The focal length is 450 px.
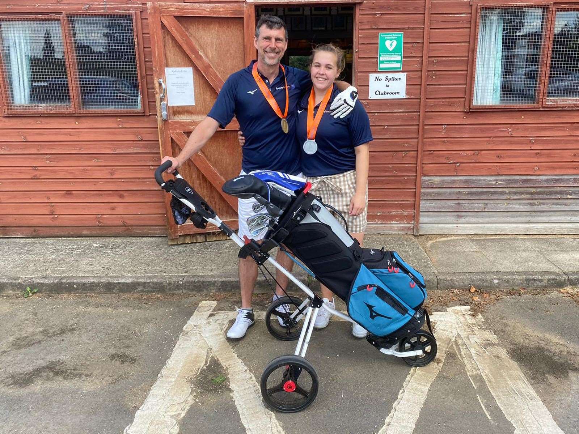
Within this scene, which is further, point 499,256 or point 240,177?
point 499,256

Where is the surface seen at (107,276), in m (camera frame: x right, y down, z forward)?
(-1.80, 0.59, 4.41)

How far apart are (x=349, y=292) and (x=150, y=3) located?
358cm

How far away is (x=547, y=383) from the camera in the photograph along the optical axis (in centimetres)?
289

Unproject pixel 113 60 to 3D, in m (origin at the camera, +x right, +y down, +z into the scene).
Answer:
(-1.98, -1.76, 5.01)

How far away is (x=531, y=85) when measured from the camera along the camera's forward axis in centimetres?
502

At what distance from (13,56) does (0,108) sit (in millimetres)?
611

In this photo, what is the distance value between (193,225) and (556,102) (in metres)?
4.36

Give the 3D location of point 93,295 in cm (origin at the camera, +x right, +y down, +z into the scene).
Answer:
(-189, 76, 430)

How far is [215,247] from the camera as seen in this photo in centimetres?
508

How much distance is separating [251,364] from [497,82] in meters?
4.12

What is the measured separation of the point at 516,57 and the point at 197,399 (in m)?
4.79

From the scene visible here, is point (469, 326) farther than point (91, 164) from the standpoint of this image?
No

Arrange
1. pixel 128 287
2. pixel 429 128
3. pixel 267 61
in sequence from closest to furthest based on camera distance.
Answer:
pixel 267 61
pixel 128 287
pixel 429 128

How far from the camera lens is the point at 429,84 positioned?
498 centimetres

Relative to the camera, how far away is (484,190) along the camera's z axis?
5.25 m

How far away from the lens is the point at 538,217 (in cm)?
533

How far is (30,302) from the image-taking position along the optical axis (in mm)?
4152

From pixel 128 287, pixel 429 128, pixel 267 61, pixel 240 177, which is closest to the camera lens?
pixel 240 177

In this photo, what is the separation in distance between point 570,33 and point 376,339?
4.26 m

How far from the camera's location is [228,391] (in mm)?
2871

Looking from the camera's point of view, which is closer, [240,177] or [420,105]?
[240,177]

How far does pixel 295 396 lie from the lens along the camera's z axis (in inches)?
110
